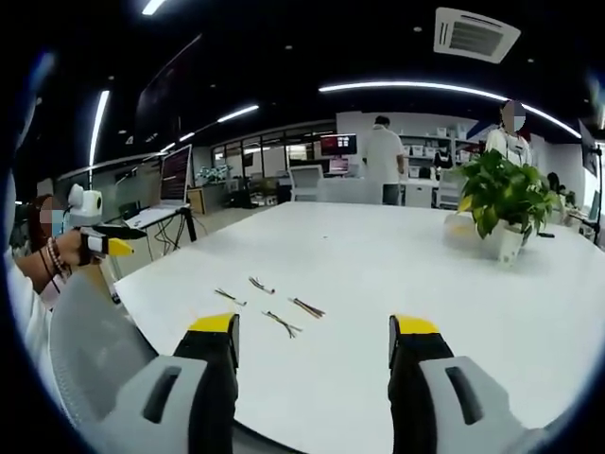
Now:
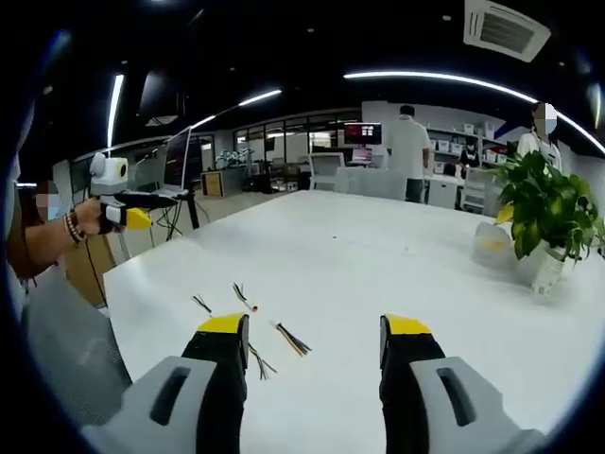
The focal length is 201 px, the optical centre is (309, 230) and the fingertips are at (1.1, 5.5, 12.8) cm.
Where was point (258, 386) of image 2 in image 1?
[283, 346]
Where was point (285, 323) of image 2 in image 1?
[300, 298]
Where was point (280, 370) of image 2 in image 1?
[303, 330]
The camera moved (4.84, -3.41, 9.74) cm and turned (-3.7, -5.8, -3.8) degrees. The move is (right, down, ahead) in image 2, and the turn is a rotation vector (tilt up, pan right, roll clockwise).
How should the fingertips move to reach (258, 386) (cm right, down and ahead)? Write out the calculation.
Same point in image 1: (283, 346)
Lens distortion: too large to triangulate
Estimated depth ≈ 18.3 cm
Right of the camera ≈ -6.2 cm
Down from the camera ≈ 19.0 cm
From the fingertips = (right, down, depth) - fingertips = (-6.2, 19.0, 18.3) - (1.1, 5.5, 12.8) = (-7.3, 13.5, 5.5) cm
Is that point where the fingertips would close? no
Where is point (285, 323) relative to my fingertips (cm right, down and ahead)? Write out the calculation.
Same point in image 1: (300, 298)
Lens distortion: too large to triangulate
Estimated depth ≈ 28.8 cm
Right of the camera ≈ -3.7 cm
Down from the camera ≈ 14.6 cm
From the fingertips = (right, down, depth) - fingertips = (-3.7, 14.6, 28.8) - (1.1, 5.5, 12.8) = (-4.8, 9.1, 16.0) cm
Is that point where the fingertips would close? no
